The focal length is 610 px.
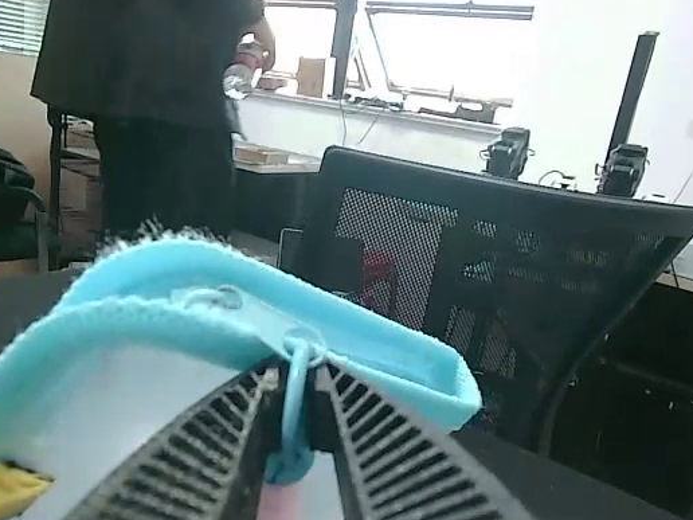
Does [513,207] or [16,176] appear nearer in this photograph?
[513,207]

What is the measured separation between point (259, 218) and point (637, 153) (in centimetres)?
159.4

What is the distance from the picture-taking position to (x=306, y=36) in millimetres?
2798

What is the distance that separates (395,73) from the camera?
8.453 feet

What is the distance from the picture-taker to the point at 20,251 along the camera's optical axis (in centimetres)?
170.0

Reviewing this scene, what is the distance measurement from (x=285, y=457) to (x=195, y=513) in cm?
4.5

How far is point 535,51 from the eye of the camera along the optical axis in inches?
86.53

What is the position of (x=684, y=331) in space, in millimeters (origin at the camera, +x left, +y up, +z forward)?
(-732, -154, 1335)

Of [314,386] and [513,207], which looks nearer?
[314,386]

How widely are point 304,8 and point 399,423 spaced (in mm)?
2931

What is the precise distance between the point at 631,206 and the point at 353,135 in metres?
2.080

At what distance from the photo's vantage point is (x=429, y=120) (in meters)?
2.454

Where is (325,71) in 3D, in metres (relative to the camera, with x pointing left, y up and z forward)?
(0.092, 0.832, 2.703)

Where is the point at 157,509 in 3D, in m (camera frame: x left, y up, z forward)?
(0.028, -0.037, 0.089)

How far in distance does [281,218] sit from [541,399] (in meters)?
1.864

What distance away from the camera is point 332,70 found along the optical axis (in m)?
2.711

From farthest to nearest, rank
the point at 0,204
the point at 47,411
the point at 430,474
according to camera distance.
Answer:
the point at 0,204 → the point at 47,411 → the point at 430,474

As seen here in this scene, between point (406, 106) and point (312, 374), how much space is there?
8.275ft

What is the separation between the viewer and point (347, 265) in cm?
61.2

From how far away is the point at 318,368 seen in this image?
0.133m

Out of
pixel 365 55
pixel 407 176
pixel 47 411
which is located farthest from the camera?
pixel 365 55

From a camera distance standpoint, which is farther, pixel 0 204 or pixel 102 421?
pixel 0 204

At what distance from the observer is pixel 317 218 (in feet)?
1.929
